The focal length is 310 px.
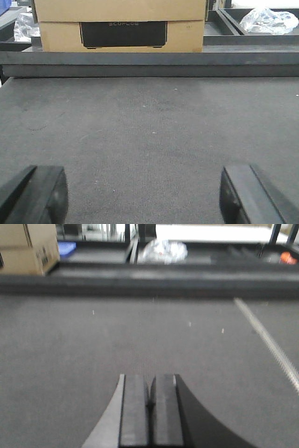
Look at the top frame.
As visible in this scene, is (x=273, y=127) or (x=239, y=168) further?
(x=273, y=127)

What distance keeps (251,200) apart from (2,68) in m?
0.902

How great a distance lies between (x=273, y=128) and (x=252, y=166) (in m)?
0.153

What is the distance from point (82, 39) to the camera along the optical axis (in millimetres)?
882

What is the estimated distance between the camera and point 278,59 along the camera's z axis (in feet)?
2.945

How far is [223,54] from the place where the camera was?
887 millimetres

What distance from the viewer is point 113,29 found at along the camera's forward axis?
2.870 feet

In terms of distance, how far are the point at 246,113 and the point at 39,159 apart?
1.544 feet

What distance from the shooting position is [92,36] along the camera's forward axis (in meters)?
0.881

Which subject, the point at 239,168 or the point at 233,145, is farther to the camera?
the point at 233,145

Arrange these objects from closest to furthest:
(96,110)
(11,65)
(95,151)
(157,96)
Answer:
(95,151) → (96,110) → (157,96) → (11,65)

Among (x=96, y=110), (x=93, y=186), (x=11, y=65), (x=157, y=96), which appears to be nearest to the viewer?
(x=93, y=186)

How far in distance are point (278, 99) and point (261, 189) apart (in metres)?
0.778

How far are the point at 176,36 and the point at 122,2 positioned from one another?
0.180 meters

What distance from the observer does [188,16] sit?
2.833 feet

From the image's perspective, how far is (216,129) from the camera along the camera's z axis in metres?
0.692

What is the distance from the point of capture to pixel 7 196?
9.0cm

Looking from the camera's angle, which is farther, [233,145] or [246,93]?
[246,93]

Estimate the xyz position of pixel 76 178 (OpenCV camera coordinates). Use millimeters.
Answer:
(-127, 116, 554)

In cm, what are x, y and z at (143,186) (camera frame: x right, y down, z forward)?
(-1.0, 12.5, 54.0)

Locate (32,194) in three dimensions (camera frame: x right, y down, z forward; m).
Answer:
(-0.034, 0.024, 0.092)

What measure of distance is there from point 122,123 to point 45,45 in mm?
367

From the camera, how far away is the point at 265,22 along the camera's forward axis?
5.263 feet
